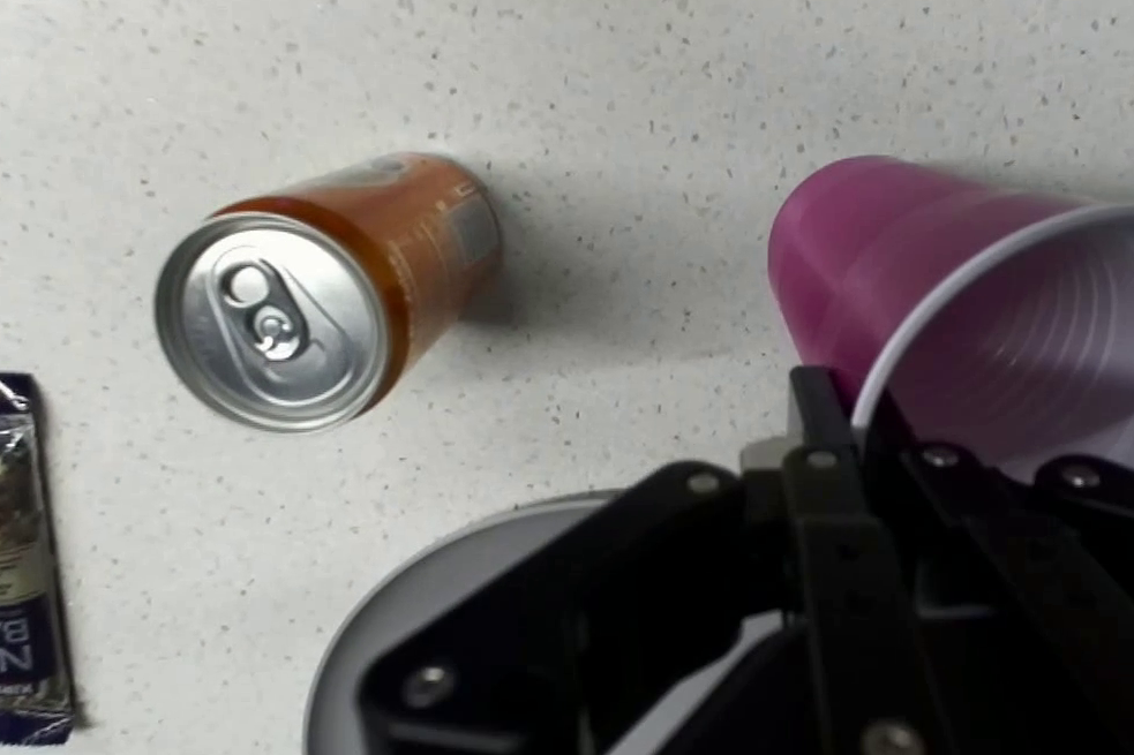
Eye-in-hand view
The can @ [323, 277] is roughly 5 cm across.
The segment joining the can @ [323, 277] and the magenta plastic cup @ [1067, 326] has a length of 17 cm.
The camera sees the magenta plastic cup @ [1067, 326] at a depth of 19 cm.
